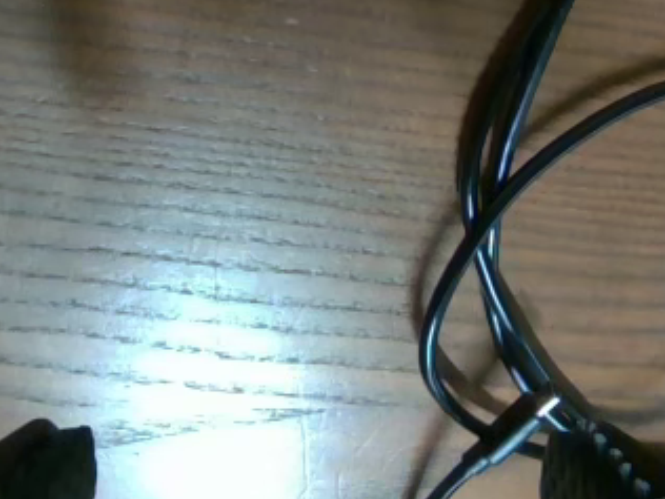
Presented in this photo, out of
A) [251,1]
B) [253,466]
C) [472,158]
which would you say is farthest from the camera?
[253,466]

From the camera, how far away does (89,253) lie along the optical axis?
0.510 ft

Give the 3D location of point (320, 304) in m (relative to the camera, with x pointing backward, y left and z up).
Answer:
(-0.173, 0.003, -0.014)

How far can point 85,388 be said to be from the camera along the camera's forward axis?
16.9 centimetres

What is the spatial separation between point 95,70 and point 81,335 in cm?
6.3

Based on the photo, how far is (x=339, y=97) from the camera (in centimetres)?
15.2

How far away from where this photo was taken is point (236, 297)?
0.549 ft

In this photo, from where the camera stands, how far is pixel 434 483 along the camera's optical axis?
20.4 centimetres

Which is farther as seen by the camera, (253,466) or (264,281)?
(253,466)

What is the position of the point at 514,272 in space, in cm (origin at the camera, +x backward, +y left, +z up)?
(-18.0, -4.8, -0.6)

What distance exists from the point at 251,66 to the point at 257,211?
0.034 m

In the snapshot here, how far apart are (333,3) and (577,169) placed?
7.5cm

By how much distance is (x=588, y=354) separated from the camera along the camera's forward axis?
0.196m

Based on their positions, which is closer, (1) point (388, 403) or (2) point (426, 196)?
(2) point (426, 196)

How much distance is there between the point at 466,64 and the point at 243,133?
0.053 metres

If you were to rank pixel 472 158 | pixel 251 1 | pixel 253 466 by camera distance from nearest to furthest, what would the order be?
pixel 251 1 < pixel 472 158 < pixel 253 466

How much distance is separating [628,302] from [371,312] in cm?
7.4

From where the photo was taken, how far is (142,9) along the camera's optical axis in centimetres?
13.7

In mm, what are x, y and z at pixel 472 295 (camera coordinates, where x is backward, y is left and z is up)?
(-180, -37, -12)

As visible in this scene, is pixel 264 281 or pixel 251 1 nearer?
pixel 251 1

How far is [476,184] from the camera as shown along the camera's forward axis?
166 mm

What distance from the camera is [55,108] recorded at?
141 millimetres

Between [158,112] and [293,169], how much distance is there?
1.28 inches
